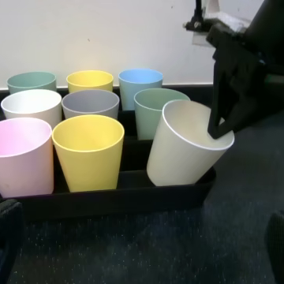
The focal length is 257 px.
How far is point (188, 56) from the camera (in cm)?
49.1
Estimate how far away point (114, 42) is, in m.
0.458
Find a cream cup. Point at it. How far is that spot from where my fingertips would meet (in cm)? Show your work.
Where the fingertips would meet: at (132, 237), depth: about 9.6 cm
Cream cup: at (180, 154), depth: about 25.2 cm
Ahead = object depth - fingertip depth = 25.2 - 9.6 = 15.6 cm
Right of the fingertips: about 4.8 cm
Down from the fingertips: about -2.4 cm
Total distance = sqrt(ahead^2 + right^2 + down^2) = sqrt(15.6^2 + 4.8^2 + (-2.4)^2) = 16.5 cm
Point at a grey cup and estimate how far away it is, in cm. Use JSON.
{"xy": [89, 103], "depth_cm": 38.3}
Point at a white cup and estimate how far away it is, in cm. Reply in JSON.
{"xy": [31, 103], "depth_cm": 37.4}
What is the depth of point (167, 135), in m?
0.255
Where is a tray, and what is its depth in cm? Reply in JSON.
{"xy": [89, 200], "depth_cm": 27.5}
